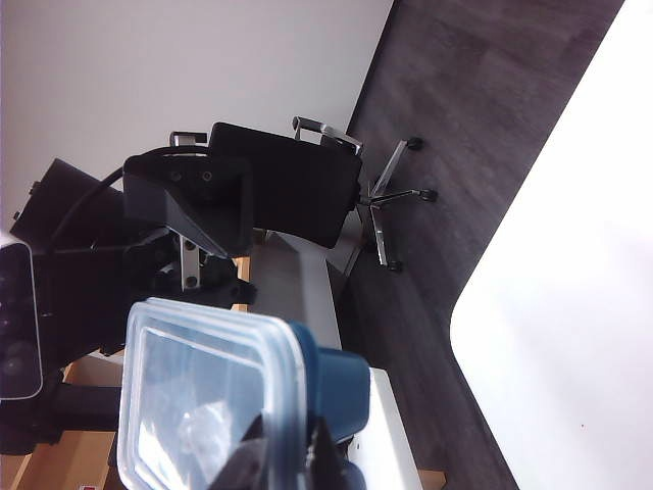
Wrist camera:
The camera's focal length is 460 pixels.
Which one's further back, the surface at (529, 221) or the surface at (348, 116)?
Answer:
surface at (348, 116)
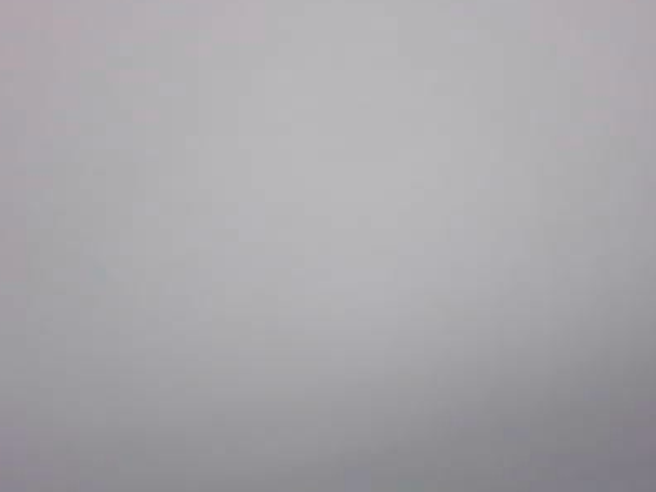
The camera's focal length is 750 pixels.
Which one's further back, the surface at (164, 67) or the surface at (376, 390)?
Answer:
surface at (376, 390)
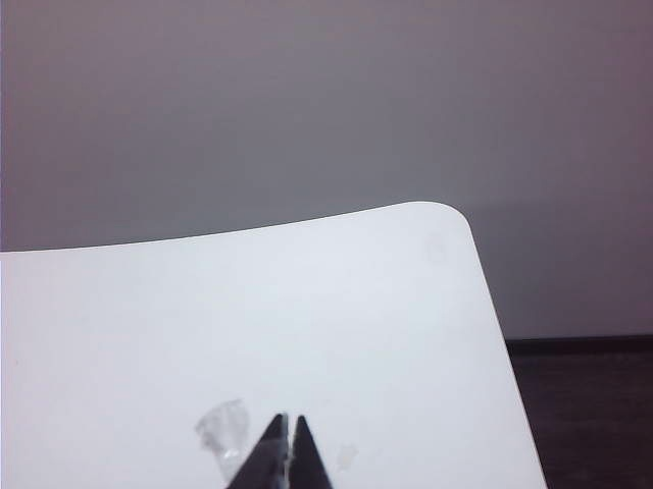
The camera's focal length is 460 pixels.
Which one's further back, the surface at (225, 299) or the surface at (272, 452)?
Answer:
surface at (225, 299)
